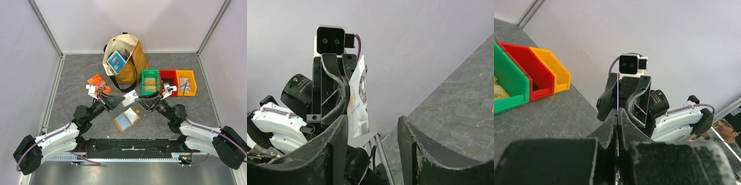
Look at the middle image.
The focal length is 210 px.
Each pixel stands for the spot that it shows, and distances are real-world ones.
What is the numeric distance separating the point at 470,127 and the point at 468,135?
0.85 inches

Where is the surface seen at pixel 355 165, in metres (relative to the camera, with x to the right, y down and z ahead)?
(-0.034, 0.170, 0.482)

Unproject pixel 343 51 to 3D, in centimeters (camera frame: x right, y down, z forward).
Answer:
(-4.2, -6.4, 33.2)

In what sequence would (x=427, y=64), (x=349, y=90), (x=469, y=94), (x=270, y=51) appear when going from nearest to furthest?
1. (x=349, y=90)
2. (x=469, y=94)
3. (x=270, y=51)
4. (x=427, y=64)

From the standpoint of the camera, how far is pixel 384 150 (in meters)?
0.702

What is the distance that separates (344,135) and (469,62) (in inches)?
26.97

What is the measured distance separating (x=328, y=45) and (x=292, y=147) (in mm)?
298

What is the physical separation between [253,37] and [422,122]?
62.4 cm

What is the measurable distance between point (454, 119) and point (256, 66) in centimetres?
66.5

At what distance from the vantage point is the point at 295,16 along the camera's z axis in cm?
71.4

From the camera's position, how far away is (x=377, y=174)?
0.541 meters

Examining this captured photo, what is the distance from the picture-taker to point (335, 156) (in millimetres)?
93

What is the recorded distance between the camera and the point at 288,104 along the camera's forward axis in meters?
0.368

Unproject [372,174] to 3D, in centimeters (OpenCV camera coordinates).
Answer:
(0.6, 20.5, 52.0)

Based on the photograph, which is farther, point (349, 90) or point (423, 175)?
point (349, 90)

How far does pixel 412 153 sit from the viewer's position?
0.281 feet

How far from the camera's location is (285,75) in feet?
2.453

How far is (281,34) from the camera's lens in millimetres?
722

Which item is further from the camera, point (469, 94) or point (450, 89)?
point (450, 89)

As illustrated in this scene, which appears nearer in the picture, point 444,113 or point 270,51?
point 444,113

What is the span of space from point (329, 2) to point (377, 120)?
46.2 centimetres

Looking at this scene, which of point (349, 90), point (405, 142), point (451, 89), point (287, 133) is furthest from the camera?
point (451, 89)

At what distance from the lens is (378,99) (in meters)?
0.813
